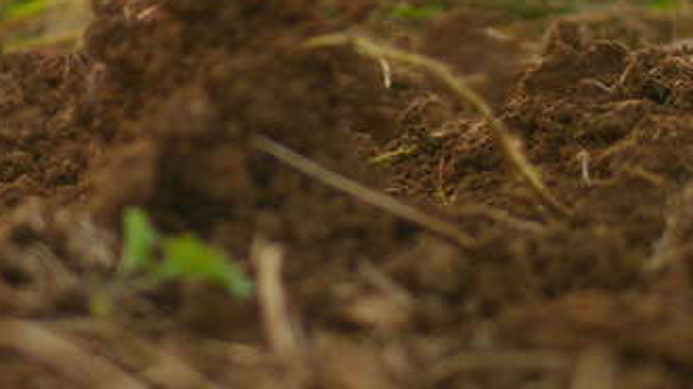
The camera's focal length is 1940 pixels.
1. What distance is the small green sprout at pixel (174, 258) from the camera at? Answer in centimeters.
66.2 centimeters
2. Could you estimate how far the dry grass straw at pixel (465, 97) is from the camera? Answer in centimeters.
74.2 centimeters
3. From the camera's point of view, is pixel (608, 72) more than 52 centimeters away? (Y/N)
Y
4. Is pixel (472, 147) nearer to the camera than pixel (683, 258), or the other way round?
pixel (683, 258)
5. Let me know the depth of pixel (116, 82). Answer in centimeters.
78.1 centimeters
